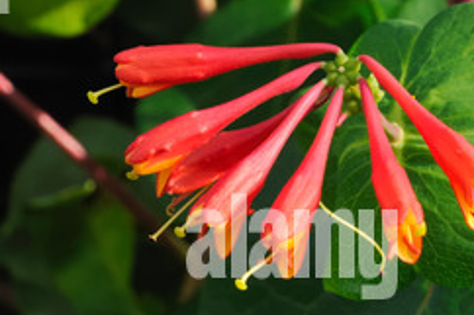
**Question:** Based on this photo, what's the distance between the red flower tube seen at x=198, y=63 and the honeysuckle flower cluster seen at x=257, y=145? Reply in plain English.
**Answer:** I'd say 20 millimeters.

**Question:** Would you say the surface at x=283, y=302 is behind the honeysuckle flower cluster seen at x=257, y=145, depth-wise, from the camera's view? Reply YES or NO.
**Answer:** YES

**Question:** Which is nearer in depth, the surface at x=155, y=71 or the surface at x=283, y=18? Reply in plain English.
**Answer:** That would be the surface at x=155, y=71.

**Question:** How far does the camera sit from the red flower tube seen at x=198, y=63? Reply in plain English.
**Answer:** Maybe 296 millimeters.

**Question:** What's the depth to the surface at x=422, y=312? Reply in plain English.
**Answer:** About 340 millimeters from the camera.

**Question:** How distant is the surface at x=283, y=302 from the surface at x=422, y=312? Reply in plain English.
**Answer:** Roughly 32 millimeters.

